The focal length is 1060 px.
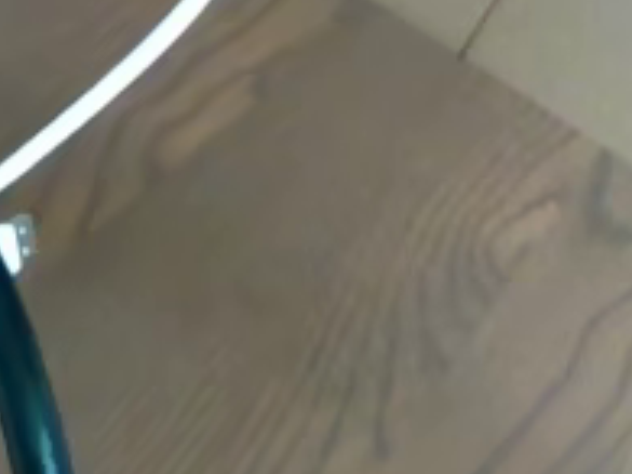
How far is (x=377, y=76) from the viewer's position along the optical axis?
725 millimetres

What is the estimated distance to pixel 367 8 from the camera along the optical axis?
0.784 m

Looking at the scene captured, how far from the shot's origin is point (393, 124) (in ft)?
2.269

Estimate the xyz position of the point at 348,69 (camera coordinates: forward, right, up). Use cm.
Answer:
(71.6, 1.6, 10.6)

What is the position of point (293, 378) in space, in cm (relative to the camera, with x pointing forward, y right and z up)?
(50.5, -1.2, -6.7)

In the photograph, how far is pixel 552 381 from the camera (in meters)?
0.577

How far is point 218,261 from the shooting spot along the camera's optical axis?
0.541 meters

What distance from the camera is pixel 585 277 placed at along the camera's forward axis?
0.654 meters

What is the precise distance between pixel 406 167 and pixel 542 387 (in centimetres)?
16.3

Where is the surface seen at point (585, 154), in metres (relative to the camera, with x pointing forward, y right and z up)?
(0.750, 0.170, 0.051)

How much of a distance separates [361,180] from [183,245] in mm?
139

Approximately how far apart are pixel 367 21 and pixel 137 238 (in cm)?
30.7

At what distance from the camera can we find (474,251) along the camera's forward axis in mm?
631

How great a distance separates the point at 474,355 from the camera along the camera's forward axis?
56.7cm

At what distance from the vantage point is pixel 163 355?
48.2 cm
